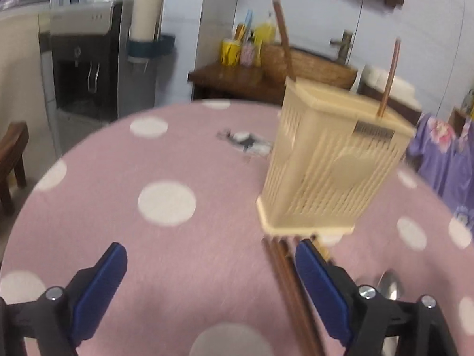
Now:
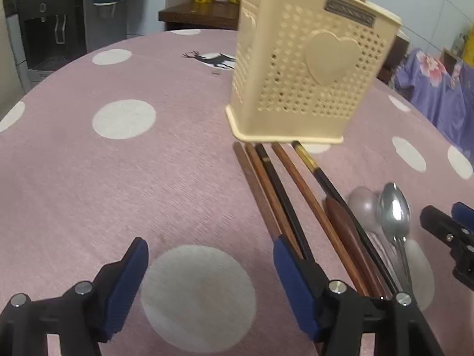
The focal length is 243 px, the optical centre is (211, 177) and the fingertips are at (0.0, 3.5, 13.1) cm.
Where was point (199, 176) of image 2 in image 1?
[234, 266]
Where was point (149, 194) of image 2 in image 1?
[193, 281]
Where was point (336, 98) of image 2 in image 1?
[352, 199]
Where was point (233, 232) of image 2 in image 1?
[260, 315]
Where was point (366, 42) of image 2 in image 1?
[382, 156]
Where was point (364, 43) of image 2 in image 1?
[380, 157]
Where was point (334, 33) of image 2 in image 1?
[357, 153]
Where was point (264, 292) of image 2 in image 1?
out of view
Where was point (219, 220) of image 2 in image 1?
[249, 306]
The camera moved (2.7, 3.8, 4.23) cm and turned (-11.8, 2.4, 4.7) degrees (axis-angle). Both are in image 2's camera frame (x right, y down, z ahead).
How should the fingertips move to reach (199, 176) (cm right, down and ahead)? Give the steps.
In image 1: (234, 266)
Lens distortion: too large to triangulate
Depth by eye: about 19.3 cm
Right of the camera = (x - centre x) * depth / focal length = (199 - 211) * 19.3 / 243 = -1.0 cm
Down from the camera = (y - centre y) * depth / focal length = (176 - 177) * 19.3 / 243 = -0.1 cm
Offset = (right, down, depth) - fingertips = (-1.0, -0.1, 19.3) - (0.0, 3.5, 13.1) = (-1.0, -3.6, 6.2) cm
Between the fingers? no
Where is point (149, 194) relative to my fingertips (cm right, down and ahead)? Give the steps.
In image 1: (193, 281)
Lens distortion: small
With the camera's turn undone = (193, 281) rotated by (11.8, -2.4, -4.7) degrees = (190, 228)
Shift in x = 190 - 149 = 41 px
Pixels from centre = 190 - 211 = -21 px
Depth = (focal length * move right - pixels from centre * move ahead) / shift = (243 * 2.7 - (-21) * 4.23) / 41 = (656.1 - (-88.83)) / 41 = 744.93 / 41 = 18.2 cm
Right of the camera = (x - centre x) * depth / focal length = (149 - 211) * 18.2 / 243 = -4.6 cm
Down from the camera = (y - centre y) * depth / focal length = (194 - 177) * 18.2 / 243 = 1.3 cm
Offset = (right, down, depth) - fingertips = (-4.6, 1.3, 18.2) - (0.0, 3.5, 13.1) = (-4.6, -2.2, 5.1) cm
Between the fingers? no
